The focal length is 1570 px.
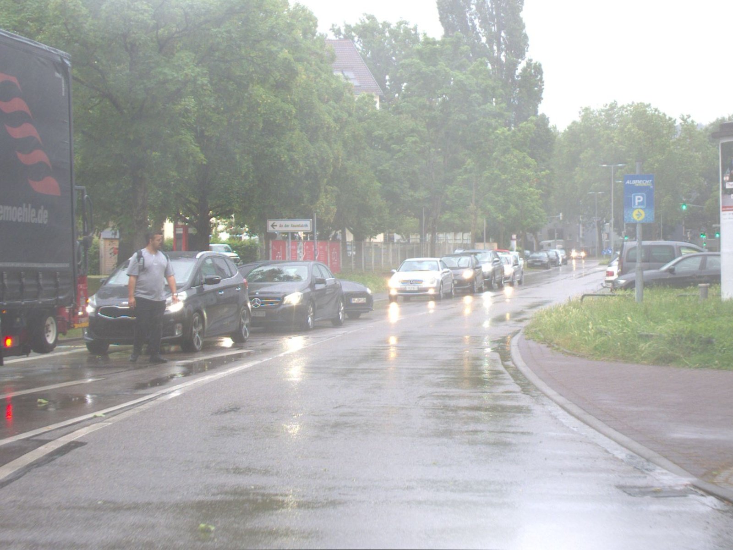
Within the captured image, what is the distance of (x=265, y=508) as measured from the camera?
9.10m

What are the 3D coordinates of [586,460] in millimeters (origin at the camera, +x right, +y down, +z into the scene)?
(1662, 1394, 11883)

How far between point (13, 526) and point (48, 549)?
660 mm

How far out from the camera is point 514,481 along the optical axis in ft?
35.0

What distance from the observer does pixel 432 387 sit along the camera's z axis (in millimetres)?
17844

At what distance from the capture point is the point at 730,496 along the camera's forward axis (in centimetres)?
1008

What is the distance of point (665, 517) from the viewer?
9.55m

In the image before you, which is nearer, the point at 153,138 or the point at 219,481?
the point at 219,481

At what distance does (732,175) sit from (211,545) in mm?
4000

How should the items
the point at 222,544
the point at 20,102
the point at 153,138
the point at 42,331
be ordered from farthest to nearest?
the point at 153,138
the point at 42,331
the point at 20,102
the point at 222,544

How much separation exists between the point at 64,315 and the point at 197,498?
34.3 ft

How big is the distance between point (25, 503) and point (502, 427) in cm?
581

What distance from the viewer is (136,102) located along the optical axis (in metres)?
37.1

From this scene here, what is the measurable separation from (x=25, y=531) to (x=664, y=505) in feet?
13.0

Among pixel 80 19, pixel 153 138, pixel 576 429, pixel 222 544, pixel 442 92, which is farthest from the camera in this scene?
pixel 442 92

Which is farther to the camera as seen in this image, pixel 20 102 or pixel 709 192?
pixel 20 102

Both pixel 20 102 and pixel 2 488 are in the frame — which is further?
pixel 20 102

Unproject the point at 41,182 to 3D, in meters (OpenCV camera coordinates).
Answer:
(-3.85, -1.08, 18.58)

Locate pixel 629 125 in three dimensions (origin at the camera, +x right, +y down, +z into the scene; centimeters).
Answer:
(165, -93, 986)

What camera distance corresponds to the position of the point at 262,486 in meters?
10.2

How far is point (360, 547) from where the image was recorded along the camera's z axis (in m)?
8.03

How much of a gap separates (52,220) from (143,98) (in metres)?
15.0

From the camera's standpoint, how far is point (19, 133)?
1800cm
